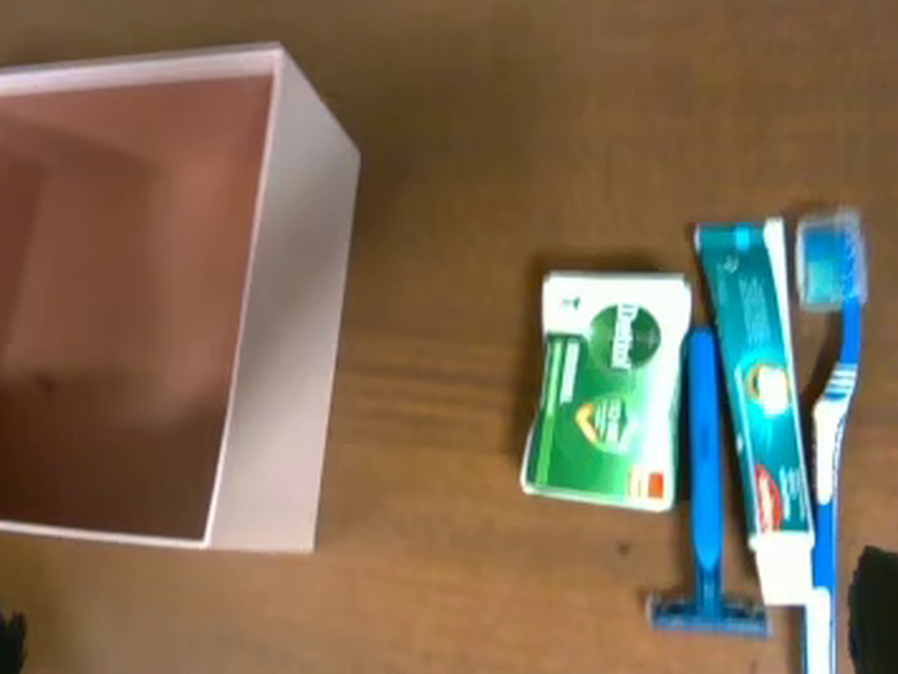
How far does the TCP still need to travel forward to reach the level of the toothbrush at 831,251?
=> 22.3cm.
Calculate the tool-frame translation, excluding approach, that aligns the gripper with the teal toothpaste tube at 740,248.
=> You'd move 13.7cm to the right and 4.2cm down.
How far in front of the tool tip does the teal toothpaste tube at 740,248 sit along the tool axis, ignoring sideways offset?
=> The teal toothpaste tube at 740,248 is 23.7cm ahead.
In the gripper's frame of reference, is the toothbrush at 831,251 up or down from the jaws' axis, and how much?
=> It's 3.8cm down.
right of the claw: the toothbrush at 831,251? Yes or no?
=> yes
